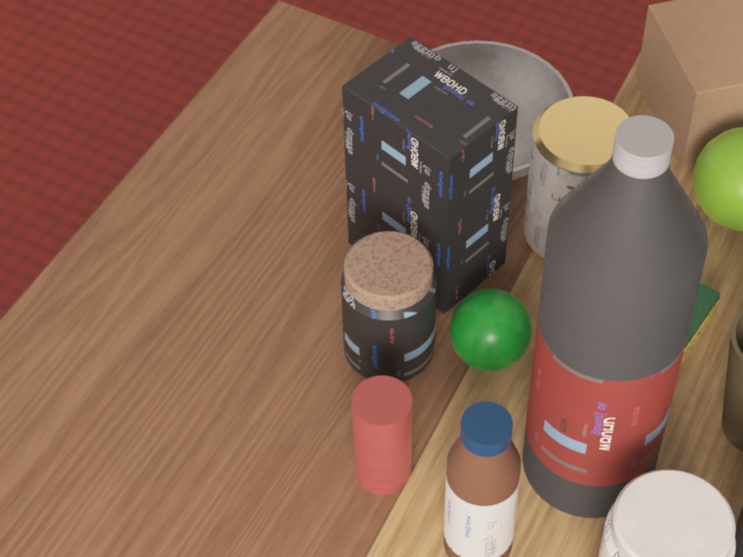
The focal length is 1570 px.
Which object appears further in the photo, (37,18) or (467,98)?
(37,18)

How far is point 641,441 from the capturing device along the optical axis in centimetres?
95.6

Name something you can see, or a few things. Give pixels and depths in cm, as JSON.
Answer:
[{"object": "bottle", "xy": [612, 323], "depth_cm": 85.7}, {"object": "cylinder", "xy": [382, 434], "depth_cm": 97.8}]

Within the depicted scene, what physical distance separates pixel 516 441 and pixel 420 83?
0.815 ft

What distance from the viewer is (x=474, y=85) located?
3.414 ft

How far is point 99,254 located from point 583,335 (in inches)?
17.23

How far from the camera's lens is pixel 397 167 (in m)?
1.05

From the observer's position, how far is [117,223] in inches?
46.72

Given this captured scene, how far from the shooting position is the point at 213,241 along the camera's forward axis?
3.853 ft

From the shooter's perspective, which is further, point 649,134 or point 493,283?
point 493,283

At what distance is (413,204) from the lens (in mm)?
1066

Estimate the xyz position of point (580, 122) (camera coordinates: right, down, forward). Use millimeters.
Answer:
(145, -108, 1089)

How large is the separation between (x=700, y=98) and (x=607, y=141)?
11.3 cm

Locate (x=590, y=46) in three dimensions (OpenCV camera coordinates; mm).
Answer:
(371, -394, 2653)

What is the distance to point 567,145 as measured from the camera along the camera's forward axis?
107.6cm

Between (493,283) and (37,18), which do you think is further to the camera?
(37,18)

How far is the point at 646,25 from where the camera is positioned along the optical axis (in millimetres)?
1217

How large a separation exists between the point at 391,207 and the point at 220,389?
6.83 inches
